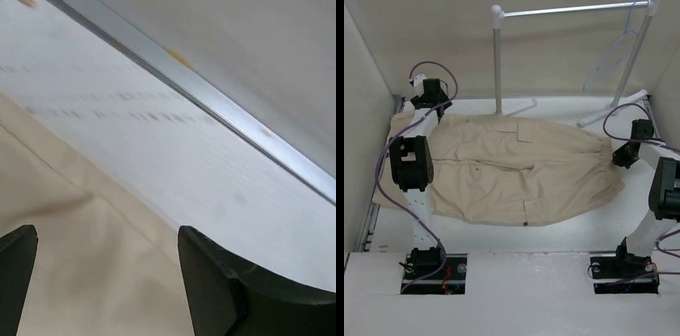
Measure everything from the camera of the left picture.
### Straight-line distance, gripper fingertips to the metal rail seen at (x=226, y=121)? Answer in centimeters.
It's 19.1 cm.

